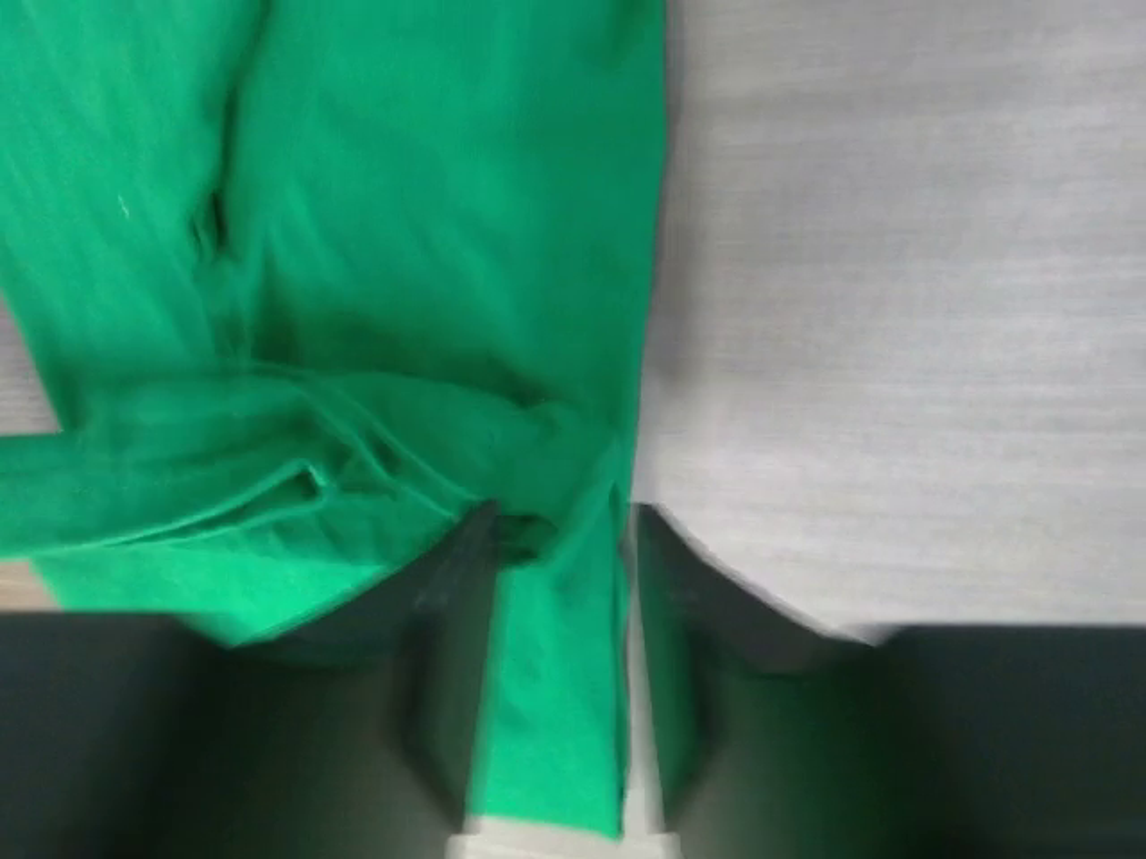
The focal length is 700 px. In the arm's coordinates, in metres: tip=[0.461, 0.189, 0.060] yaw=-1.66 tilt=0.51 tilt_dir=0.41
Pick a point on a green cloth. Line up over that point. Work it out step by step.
Green cloth: pixel (328, 246)
Spot straight below the gripper: (582, 477)
Error right in the picture ≈ -0.066 m
Error up in the picture ≈ 0.048 m
Picture right, in the arm's axes = (cos(yaw), sin(yaw)) = (cos(-1.66), sin(-1.66)) = (-0.089, -0.996)
Picture up, in the arm's axes = (-sin(yaw), cos(yaw)) = (0.996, -0.089)
Move = error right × picture right + error up × picture up = -0.066 × (-0.089, -0.996) + 0.048 × (0.996, -0.089) = (0.054, 0.061) m
New position = tip + move = (0.461, 0.189) + (0.054, 0.061) = (0.515, 0.250) m
Length of the move = √(0.054² + 0.061²) = 0.081 m
Already lined up (within 0.02 m)? 0.081 ≥ 0.02, so no
